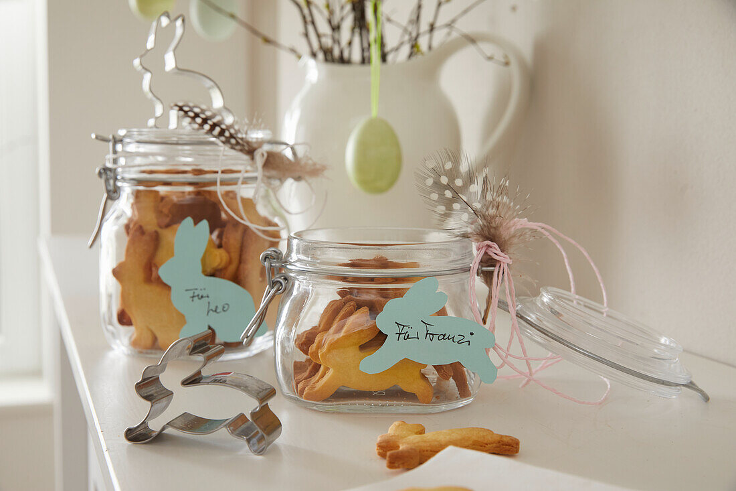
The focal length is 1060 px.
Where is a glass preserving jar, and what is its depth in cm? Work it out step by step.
Position in the image: (155, 221)
Edges: (160, 354), (193, 130)
Span in pixels = sqrt((193 - 160)^2 + (354 - 130)^2) = 226 px
Physical span: about 13.4 cm
Distance from the camera = focal length * physical span / span in pixels = 1060 * 13.4 / 226 = 62.8 cm
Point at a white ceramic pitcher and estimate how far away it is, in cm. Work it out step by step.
Position in the image: (407, 118)
Edges: (281, 196), (520, 54)
Span in pixels = sqrt((520 - 281)^2 + (196 - 54)^2) = 278 px
Physical span: about 20.1 cm
Distance from the camera = focal length * physical span / span in pixels = 1060 * 20.1 / 278 = 76.6 cm
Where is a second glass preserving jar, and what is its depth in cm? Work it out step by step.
Position in the image: (352, 312)
Edges: (344, 410), (385, 229)
Span in pixels = sqrt((385 - 344)^2 + (410 - 229)^2) = 186 px
Physical span: about 9.1 cm
Distance from the camera = focal length * physical span / span in pixels = 1060 * 9.1 / 186 = 51.9 cm
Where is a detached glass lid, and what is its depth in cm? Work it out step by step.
Position in the image: (604, 341)
Edges: (500, 300), (708, 397)
Span in pixels = sqrt((708 - 500)^2 + (397 - 300)^2) = 230 px
Physical span: about 11.4 cm
Distance from the camera = focal length * physical span / span in pixels = 1060 * 11.4 / 230 = 52.5 cm
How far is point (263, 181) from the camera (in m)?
0.65
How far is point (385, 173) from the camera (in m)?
0.72
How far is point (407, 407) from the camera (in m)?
0.51
